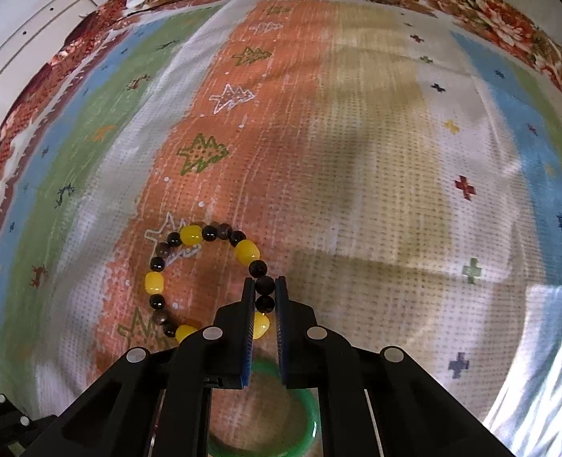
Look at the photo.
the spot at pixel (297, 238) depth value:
0.138 metres
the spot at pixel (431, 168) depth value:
0.144 metres
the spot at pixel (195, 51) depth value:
0.231 metres
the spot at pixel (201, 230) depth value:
0.145 metres
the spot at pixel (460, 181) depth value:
0.138 metres
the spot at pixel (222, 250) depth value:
0.142 metres
